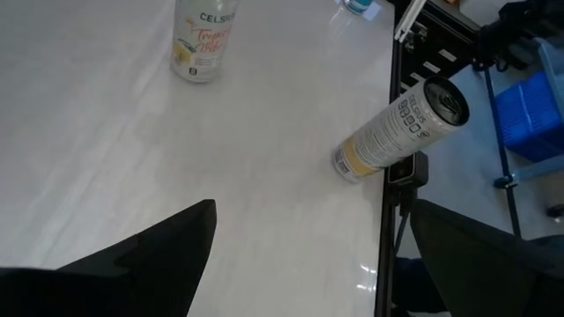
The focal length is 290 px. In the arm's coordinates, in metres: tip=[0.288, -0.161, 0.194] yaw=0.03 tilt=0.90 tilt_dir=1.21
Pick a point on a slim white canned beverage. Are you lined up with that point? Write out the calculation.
Slim white canned beverage: at (427, 114)
Going straight down, the gripper lands at: (206, 265)
Gap right in the image ≈ 0.147 m
Gap up in the image ≈ 0.116 m
Image right, in the arm's axes = (cos(yaw), sin(yaw)) = (cos(0.03), sin(0.03)) = (1.000, 0.030)
Image up, in the arm's axes = (-sin(yaw), cos(yaw)) = (-0.030, 1.000)
Move = gap right * image right + gap up * image up = 0.147 * (1.000, 0.030) + 0.116 * (-0.030, 1.000) = (0.144, 0.120) m
Target = tip + move = (0.288, -0.161) + (0.144, 0.120) = (0.432, -0.041) m
Length of the move = sqrt(0.144^2 + 0.120^2) = 0.187 m
Lined up (within 0.02 m)? 0.187 >= 0.02, so no
